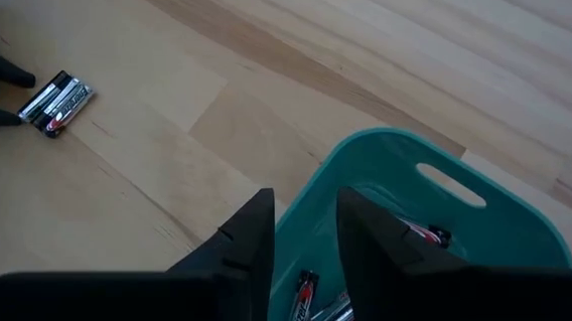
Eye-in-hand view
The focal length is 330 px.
Q: Shift the hand to face the teal bin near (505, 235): how much over and up or down? Use a full sentence.
A: Lining the jaws up with the teal bin requires a translation of 3.8 in right and 1.4 in down.
